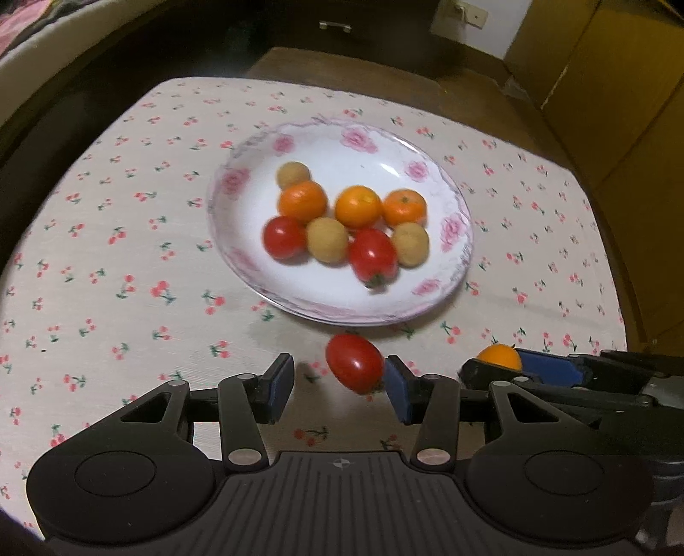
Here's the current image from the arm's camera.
How wide is the red tomato at (355, 362), for grasping purposes?
A) 2.1 cm B) 3.5 cm
-> B)
Could you check which is nearer to the camera, the white flowered plate or the cherry-print cloth?
A) the cherry-print cloth B) the white flowered plate
-> A)
